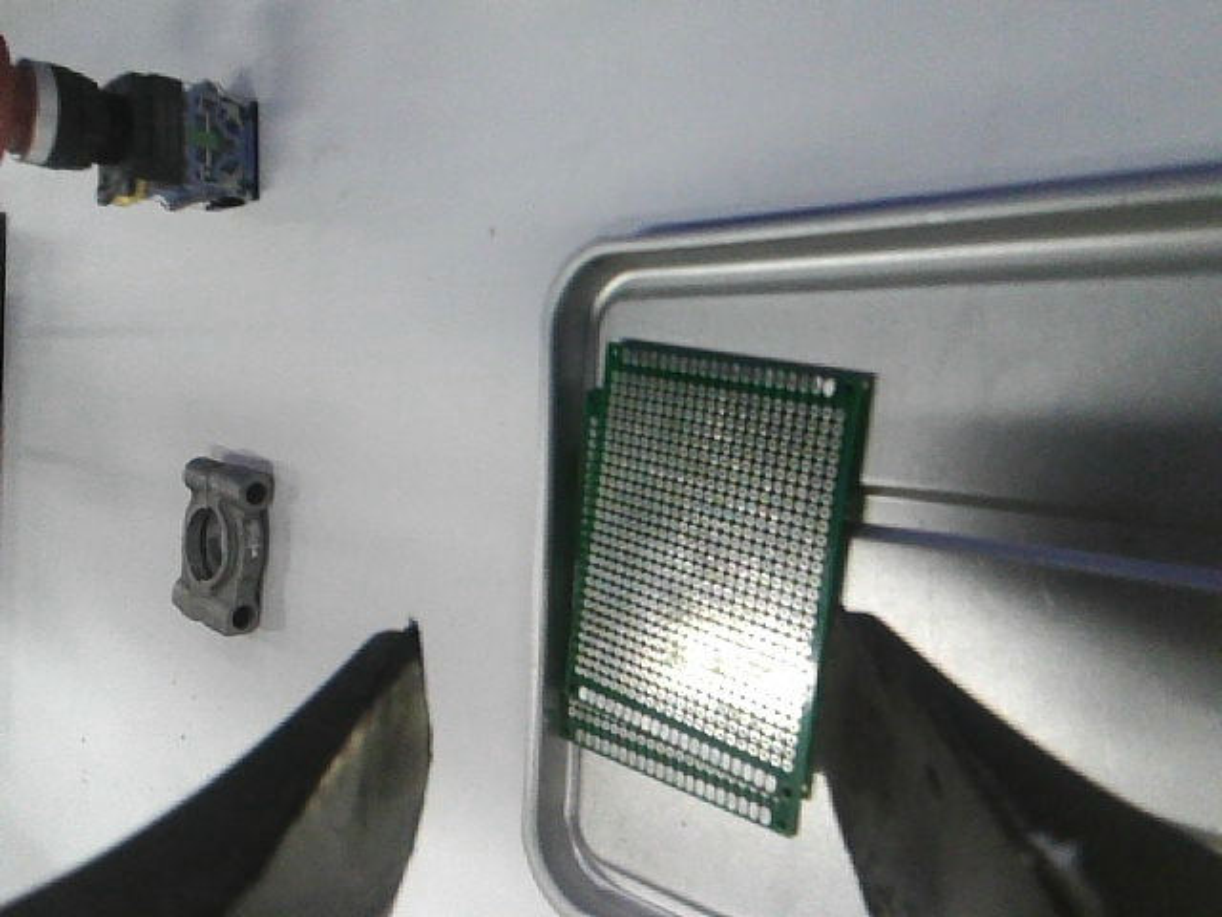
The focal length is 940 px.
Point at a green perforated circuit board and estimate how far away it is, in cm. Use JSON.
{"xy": [722, 459], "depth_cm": 18.8}
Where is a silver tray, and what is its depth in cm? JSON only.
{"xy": [1037, 325], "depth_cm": 15.0}
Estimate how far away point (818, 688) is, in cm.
17.5
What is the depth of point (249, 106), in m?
0.305
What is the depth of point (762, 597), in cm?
18.3
